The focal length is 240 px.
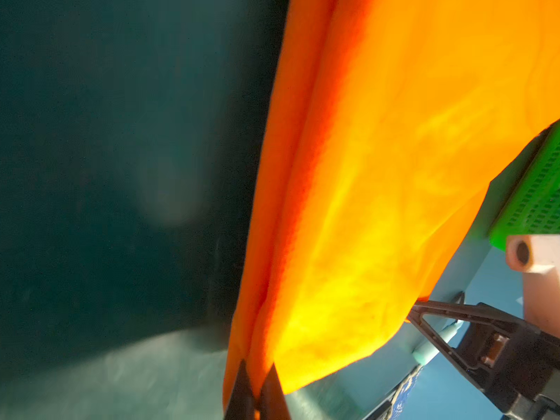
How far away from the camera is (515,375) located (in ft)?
0.674

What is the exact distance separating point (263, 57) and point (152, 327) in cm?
9.5

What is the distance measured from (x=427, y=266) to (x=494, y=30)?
17.2cm

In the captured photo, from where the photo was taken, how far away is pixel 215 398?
4.80 inches

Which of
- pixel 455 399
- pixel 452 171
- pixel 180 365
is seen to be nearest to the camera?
pixel 180 365

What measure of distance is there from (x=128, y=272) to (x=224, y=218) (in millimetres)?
35

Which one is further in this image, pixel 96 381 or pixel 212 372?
pixel 212 372

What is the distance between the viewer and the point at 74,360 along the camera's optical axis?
0.065m

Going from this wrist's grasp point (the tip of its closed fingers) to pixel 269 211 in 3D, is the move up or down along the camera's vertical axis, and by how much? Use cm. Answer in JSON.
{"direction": "up", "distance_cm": 5.6}

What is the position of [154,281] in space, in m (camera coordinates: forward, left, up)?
(0.075, 0.043, -0.023)

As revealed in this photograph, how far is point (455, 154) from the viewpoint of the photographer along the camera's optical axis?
0.145 metres

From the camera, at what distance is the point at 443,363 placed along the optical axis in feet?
2.058

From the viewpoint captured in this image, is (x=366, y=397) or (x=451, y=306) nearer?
(x=451, y=306)

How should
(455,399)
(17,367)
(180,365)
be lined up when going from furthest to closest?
1. (455,399)
2. (180,365)
3. (17,367)

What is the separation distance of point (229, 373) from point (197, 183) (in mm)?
69

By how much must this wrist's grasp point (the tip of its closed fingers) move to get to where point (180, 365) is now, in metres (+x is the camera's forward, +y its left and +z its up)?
(0.006, 0.033, -0.009)

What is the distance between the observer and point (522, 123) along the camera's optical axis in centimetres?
18.9

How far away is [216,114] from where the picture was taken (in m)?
0.070

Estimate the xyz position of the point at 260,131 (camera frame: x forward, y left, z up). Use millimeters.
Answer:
(82, 7, 25)

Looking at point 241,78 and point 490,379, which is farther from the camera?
point 490,379

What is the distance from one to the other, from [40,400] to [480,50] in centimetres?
20.1

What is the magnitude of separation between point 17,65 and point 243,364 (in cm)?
9.6

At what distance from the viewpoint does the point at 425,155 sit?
0.120m

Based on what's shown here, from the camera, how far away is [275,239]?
77 mm

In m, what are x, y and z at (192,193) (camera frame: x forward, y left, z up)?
(0.073, 0.029, 0.005)

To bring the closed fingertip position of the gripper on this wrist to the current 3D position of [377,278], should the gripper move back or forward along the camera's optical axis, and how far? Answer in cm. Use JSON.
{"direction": "forward", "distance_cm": 5.8}

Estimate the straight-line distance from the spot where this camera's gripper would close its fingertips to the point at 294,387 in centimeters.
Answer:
6.9
